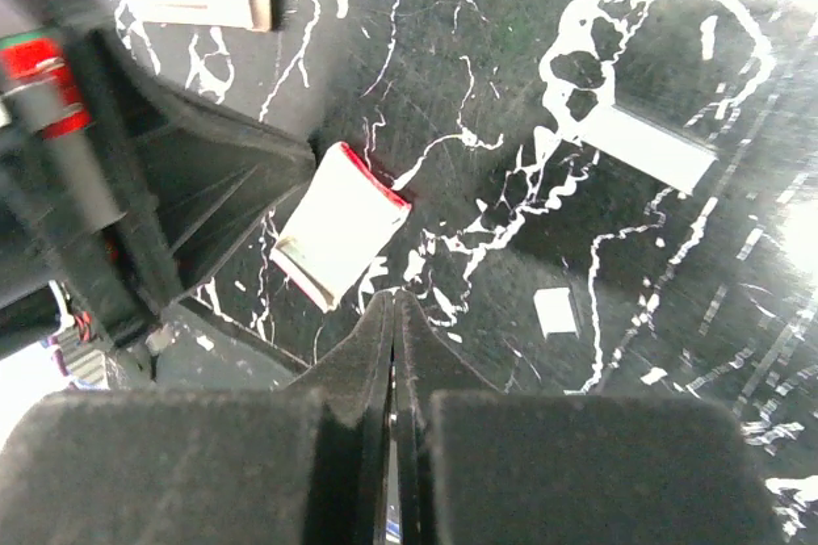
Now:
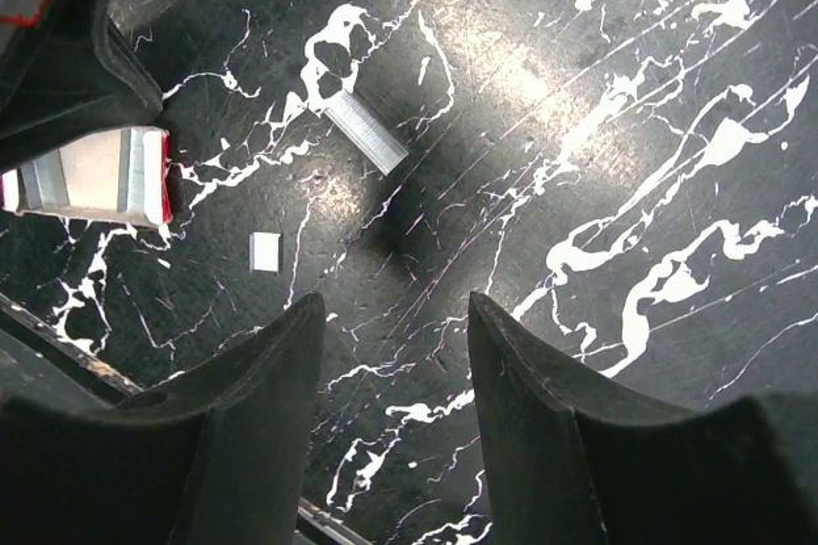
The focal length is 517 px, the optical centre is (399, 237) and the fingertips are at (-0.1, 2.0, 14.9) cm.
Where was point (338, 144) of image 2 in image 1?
[612, 170]
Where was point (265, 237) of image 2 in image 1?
[552, 293]
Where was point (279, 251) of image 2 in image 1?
[571, 307]
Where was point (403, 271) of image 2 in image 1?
[750, 307]
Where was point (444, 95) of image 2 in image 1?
[750, 59]
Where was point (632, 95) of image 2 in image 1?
out of view
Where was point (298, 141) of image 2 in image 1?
[561, 179]
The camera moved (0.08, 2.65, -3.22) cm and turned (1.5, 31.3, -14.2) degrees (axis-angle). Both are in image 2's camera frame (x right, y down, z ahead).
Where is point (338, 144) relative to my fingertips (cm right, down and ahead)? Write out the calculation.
In image 1: (612, 170)
Lens distortion: small
Without the rotation = (612, 170) rotated by (-1.5, -31.3, 14.2) degrees = (328, 204)
Parallax in y = 204 − 144 = 60 px
Pixels from centre = 204 − 237 = -33 px
Depth = (focal length × move down − pixels from centre × move ahead) / parallax = (517 × 2.65 − (-33) × (-3.22)) / 60 = (1370.05 − 106.26) / 60 = 1263.79 / 60 = 21.1 cm
Right of the camera = (x − centre x) × depth / focal length = (338 − 399) × 21.1 / 517 = -2.5 cm
Down from the camera = (y − centre y) × depth / focal length = (144 − 237) × 21.1 / 517 = -3.8 cm
From the fingertips = (right, down, depth) − fingertips = (-2.5, -3.8, 21.1) − (-0.1, 2.0, 14.9) = (-2.4, -5.8, 6.2) cm
Between the fingers? no
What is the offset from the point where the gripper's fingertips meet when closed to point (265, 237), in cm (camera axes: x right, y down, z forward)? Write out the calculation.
In image 1: (552, 293)
Lens distortion: small
Without the rotation = (552, 293) rotated by (-1.5, -31.3, 14.2) degrees = (245, 307)
Parallax in y = 307 − 237 = 70 px
Pixels from centre = 307 − 237 = 70 px
Depth = (focal length × move down − pixels from centre × move ahead) / parallax = (517 × 2.65 − 70 × (-3.22)) / 70 = (1370.05 − (-225.4)) / 70 = 1595.45 / 70 = 22.8 cm
Right of the camera = (x − centre x) × depth / focal length = (265 − 399) × 22.8 / 517 = -5.9 cm
Down from the camera = (y − centre y) × depth / focal length = (237 − 237) × 22.8 / 517 = 0.0 cm
From the fingertips = (right, down, depth) − fingertips = (-5.9, 0.0, 22.8) − (-0.1, 2.0, 14.9) = (-5.8, -2.0, 7.9) cm
Between the fingers? no
